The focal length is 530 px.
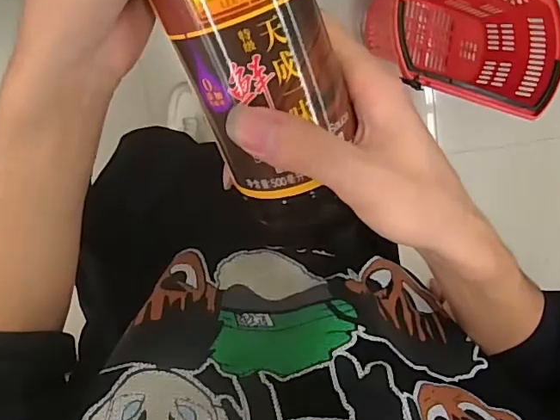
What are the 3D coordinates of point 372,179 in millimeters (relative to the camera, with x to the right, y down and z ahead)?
(40, -13, 228)

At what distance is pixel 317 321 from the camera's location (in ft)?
1.040

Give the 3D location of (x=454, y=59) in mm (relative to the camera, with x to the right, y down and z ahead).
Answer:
(473, -395, 1314)

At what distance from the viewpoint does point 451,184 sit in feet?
0.825

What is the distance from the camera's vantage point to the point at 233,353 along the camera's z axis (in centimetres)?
29.4

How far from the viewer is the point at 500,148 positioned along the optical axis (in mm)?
1405

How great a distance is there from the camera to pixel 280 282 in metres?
0.358

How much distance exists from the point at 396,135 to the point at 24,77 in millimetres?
166

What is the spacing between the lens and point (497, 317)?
0.310 m

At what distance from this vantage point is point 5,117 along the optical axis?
212 mm

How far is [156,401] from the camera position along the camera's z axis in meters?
0.254

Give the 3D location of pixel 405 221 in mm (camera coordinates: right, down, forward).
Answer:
(58, 5, 242)

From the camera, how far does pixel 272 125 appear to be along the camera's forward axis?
21.0 cm
